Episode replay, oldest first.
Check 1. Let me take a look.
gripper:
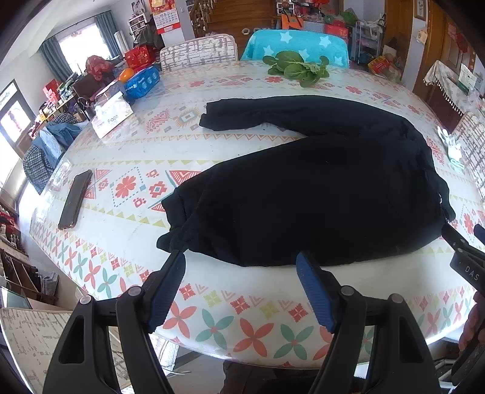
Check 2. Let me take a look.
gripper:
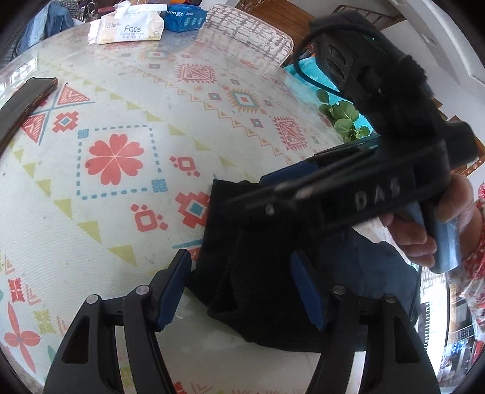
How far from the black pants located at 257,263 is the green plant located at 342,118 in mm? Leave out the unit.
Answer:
497
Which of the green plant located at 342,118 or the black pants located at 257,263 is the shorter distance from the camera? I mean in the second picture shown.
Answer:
black pants
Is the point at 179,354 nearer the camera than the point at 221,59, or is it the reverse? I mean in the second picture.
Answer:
point at 179,354
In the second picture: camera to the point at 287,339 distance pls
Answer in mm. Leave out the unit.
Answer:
112
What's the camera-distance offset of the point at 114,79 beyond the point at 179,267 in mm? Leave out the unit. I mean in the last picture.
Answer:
62
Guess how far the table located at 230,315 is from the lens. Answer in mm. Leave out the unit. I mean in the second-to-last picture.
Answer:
188
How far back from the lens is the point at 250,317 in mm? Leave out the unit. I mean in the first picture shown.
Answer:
184
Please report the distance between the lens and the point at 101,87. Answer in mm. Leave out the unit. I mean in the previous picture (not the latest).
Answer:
2141
